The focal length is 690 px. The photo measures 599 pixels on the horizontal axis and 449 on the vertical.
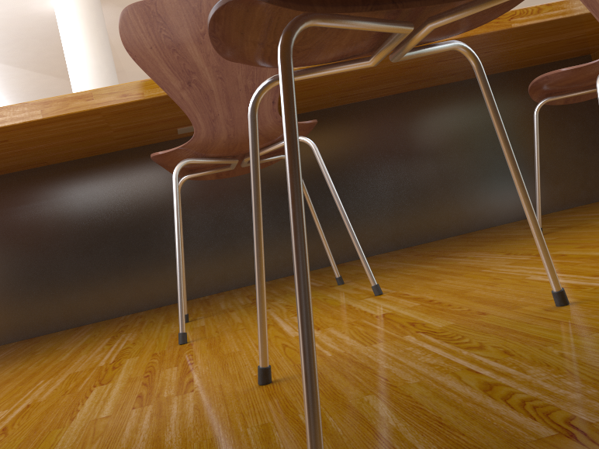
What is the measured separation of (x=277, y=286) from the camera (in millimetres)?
2144

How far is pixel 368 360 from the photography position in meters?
0.87

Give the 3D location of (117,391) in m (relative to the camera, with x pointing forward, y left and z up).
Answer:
(1.04, 0.27, -0.25)

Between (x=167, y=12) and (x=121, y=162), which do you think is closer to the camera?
(x=167, y=12)

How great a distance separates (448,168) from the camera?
8.33ft

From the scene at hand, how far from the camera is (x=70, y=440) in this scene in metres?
0.80

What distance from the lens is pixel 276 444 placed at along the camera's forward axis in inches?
24.3

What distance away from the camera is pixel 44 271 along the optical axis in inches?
90.9

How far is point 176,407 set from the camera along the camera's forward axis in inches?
33.3

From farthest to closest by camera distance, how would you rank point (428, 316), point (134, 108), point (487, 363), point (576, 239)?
point (134, 108) > point (576, 239) > point (428, 316) > point (487, 363)

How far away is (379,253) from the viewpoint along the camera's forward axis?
2.49 metres

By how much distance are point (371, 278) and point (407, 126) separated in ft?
3.98

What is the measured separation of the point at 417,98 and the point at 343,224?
542mm

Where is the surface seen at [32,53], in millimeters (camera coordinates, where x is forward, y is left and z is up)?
(7547, 2968, 1895)

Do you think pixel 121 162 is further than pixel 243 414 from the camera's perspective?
Yes

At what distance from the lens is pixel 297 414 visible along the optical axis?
70cm

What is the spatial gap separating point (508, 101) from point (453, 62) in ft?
1.80

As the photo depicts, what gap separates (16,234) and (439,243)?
144 centimetres

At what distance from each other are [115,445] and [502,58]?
1924 mm

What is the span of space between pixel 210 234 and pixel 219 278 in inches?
6.2

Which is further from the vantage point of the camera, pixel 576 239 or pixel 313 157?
pixel 313 157

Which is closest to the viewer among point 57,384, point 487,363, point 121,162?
point 487,363

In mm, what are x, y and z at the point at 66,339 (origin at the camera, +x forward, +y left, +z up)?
(1998, 676, -333)
